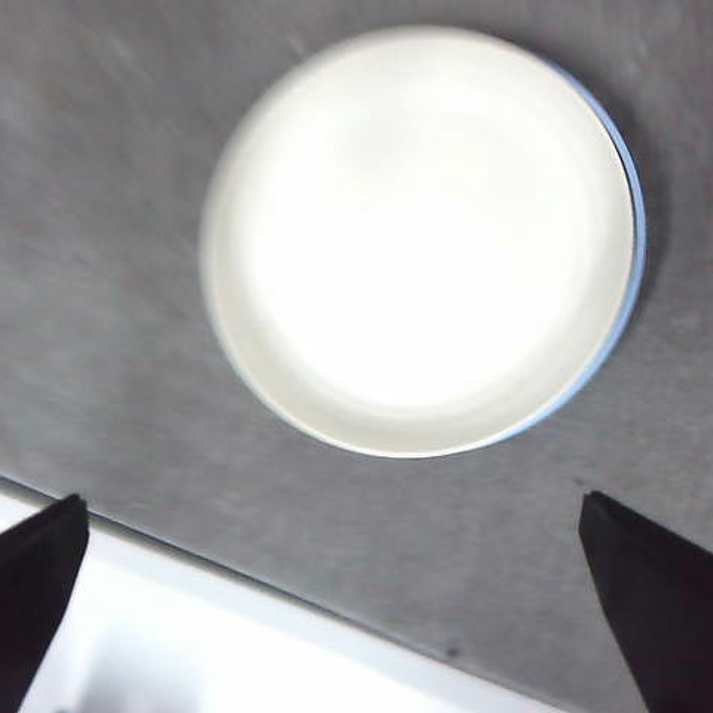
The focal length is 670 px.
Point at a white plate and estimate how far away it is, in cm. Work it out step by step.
Location: (422, 245)
Endpoints: (200, 263), (642, 219)
Span in pixels = √((642 − 200)² + (263 − 219)²) = 444 px
True span ≈ 22.2 cm
Depth = focal length × true span / span in pixels = 670 × 22.2 / 444 = 33.5 cm
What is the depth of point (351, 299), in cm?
35.6
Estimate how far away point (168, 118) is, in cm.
39.7
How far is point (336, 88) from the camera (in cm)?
34.3
